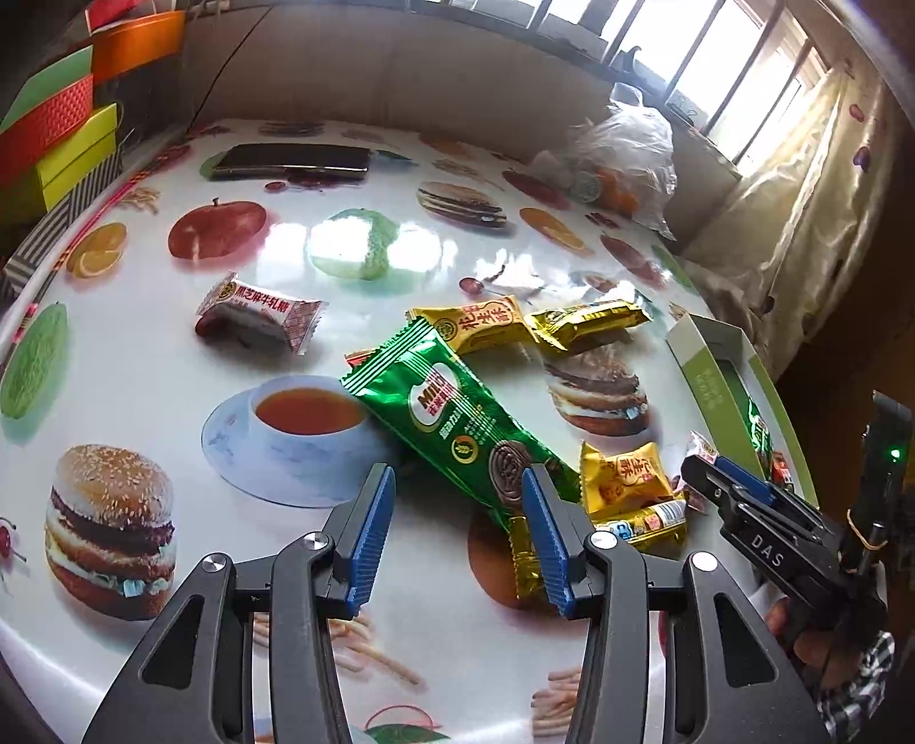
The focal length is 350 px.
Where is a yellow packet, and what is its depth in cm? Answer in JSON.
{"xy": [474, 327], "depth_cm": 19.6}
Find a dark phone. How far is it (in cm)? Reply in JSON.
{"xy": [258, 158], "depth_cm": 25.7}
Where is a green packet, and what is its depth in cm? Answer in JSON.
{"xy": [414, 383], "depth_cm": 15.3}
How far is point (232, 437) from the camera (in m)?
0.14
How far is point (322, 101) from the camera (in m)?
0.36
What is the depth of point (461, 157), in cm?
39.7
